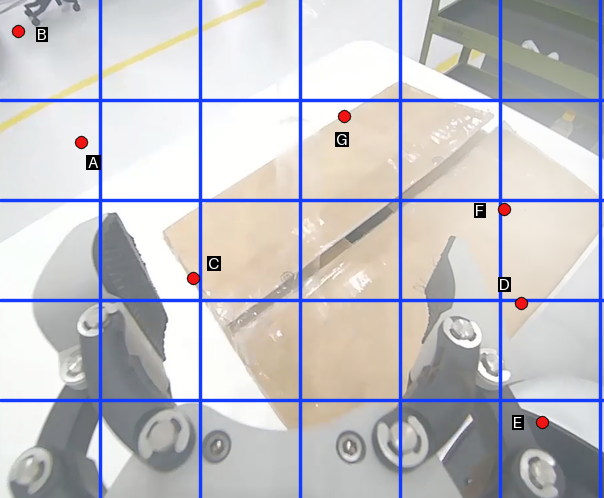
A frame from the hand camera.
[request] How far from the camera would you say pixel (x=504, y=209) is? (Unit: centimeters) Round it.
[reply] 26 centimetres from the camera.
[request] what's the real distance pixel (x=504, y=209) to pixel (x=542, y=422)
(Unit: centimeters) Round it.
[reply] Just about 54 centimetres.
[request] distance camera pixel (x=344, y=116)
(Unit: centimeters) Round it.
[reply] I'd estimate 33 centimetres.
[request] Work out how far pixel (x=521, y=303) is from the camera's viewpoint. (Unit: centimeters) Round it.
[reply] Approximately 22 centimetres.
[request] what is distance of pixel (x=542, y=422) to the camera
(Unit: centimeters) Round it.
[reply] It's roughly 58 centimetres from the lens.
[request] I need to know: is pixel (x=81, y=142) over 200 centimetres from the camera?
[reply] no
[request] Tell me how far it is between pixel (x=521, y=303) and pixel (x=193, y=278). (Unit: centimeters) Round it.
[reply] It's about 24 centimetres.
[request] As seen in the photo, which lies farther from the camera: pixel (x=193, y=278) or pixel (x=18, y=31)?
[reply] Pixel (x=18, y=31), by depth.
